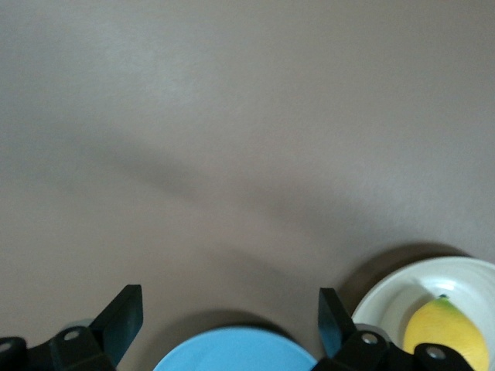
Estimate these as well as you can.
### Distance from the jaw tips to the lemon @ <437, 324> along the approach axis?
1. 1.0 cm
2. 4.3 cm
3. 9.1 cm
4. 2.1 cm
3.

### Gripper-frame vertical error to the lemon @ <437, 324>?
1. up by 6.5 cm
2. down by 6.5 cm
2.

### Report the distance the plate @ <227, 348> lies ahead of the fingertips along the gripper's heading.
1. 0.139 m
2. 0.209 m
1.

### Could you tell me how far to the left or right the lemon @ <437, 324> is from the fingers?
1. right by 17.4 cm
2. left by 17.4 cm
1.

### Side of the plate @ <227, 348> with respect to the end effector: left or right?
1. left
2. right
1.

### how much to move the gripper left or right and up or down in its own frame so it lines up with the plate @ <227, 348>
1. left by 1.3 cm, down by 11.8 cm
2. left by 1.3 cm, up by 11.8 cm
1.

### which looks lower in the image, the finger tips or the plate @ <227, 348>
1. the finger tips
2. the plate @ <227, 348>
2.

